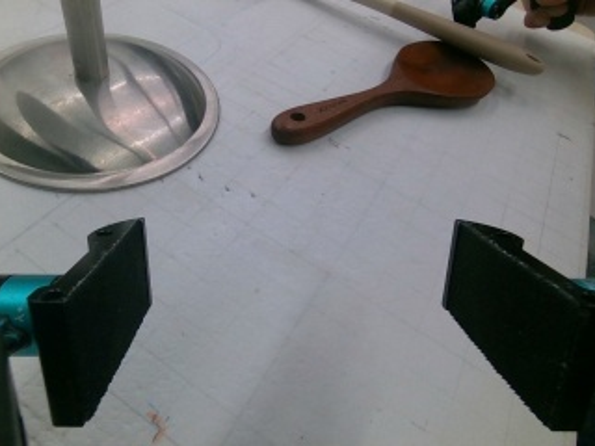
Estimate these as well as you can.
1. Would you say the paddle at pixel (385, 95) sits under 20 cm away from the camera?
No.
